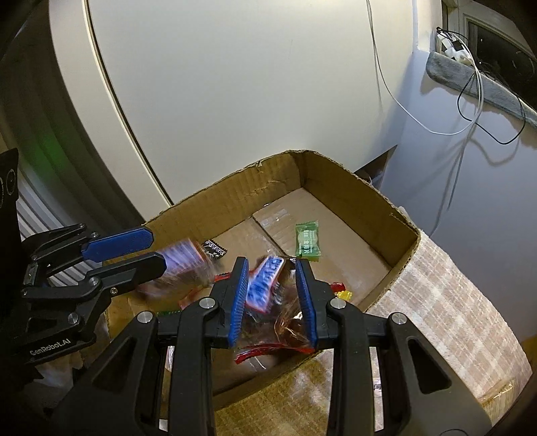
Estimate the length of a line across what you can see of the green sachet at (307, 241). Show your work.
Physical size ≈ 2.3 cm
Edges: (296, 241), (318, 241)
Apparent size = 318 - 296 = 22 px
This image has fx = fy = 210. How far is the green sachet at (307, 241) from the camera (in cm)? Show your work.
Depth = focal length · physical size / apparent size = 210 · 2.3 / 22 = 22.0 cm
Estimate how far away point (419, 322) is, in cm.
13.8
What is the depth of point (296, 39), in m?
0.194
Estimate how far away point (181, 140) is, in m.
0.206
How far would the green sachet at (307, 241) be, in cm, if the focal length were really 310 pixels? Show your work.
Depth = focal length · physical size / apparent size = 310 · 2.3 / 22 = 32.4 cm
